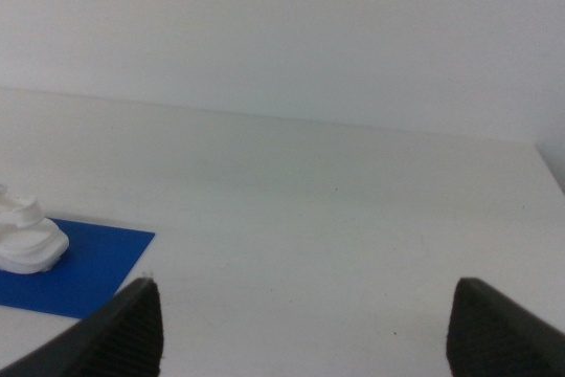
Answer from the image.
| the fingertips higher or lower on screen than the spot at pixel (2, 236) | Lower. |
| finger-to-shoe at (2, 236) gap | 31.4 centimeters. |
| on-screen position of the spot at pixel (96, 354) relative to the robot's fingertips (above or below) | Below. |
